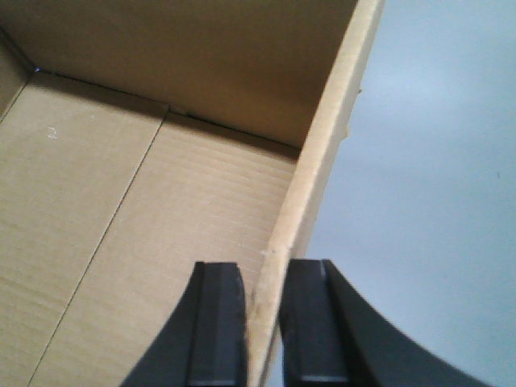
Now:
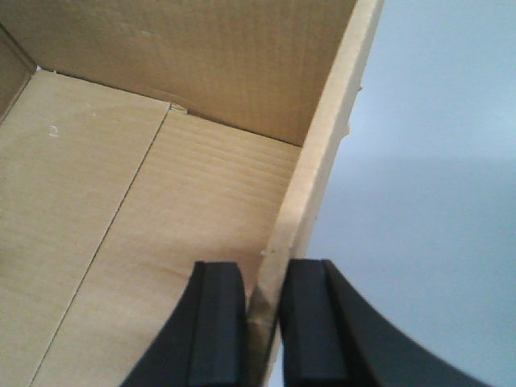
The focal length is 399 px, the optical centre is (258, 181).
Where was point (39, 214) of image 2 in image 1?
[36, 217]
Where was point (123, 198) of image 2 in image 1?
[121, 200]
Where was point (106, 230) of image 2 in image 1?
[103, 232]
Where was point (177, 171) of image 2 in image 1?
[176, 173]
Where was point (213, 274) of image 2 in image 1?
on the gripper
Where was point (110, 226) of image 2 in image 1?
[107, 229]
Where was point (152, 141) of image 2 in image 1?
[150, 143]
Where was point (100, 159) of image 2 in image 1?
[98, 160]
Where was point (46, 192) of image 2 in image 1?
[43, 194]
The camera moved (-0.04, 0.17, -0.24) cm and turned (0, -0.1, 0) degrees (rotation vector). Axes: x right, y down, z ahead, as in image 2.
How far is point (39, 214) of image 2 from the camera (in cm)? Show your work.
Same point in image 1: (36, 217)
Lens distortion: small
With the camera's turn undone = (36, 217) rotated by (0, 0.1, 0) degrees = (37, 217)
Shift in y = 217 - 214 = 3 px, too small to triangulate
Depth by eye ≈ 32.6 cm
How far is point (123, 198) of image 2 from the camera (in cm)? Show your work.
Same point in image 1: (121, 200)
Lens distortion: small
With the camera's turn undone = (121, 200) rotated by (0, 0.1, 0) degrees = (122, 200)
Shift in y = 200 - 198 = 2 px, too small to triangulate
Depth by eye ≈ 32.9 cm
